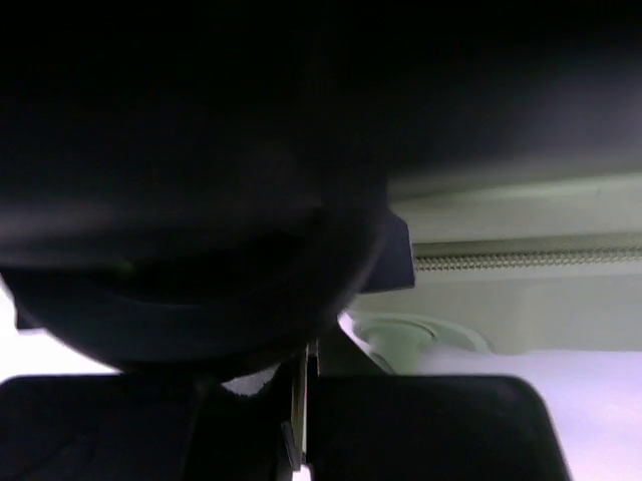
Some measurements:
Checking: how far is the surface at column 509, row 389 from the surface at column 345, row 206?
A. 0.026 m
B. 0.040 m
B. 0.040 m
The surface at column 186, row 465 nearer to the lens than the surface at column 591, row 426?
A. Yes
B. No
A. Yes
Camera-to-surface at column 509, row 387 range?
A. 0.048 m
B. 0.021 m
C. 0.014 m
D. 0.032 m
D. 0.032 m
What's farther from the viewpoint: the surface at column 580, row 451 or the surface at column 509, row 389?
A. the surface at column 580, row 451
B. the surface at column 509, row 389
A. the surface at column 580, row 451
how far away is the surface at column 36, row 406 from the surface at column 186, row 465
0.013 m.
